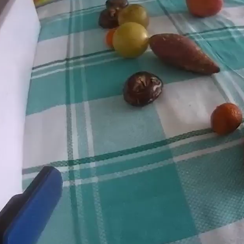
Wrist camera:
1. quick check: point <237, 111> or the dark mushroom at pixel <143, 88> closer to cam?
point <237, 111>
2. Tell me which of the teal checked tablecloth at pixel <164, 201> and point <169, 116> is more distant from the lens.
point <169, 116>
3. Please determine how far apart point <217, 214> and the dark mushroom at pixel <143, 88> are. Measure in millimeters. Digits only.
152
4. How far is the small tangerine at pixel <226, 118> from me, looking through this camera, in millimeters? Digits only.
211
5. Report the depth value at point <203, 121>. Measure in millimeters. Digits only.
244
